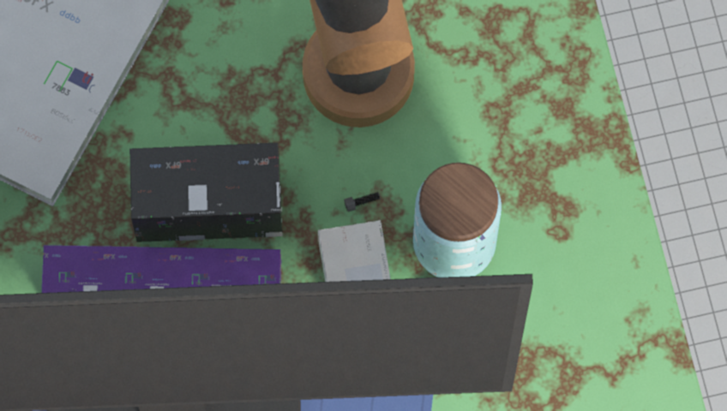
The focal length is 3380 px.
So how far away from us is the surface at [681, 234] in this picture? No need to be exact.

4.0 meters.

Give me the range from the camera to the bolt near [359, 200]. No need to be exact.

3.0 meters.

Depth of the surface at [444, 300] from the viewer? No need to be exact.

2.5 meters.

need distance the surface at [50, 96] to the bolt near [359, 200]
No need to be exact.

0.3 meters.

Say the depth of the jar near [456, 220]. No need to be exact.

2.8 meters.

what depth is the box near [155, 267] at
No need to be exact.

2.9 meters.

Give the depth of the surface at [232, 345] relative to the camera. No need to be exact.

2.6 meters.

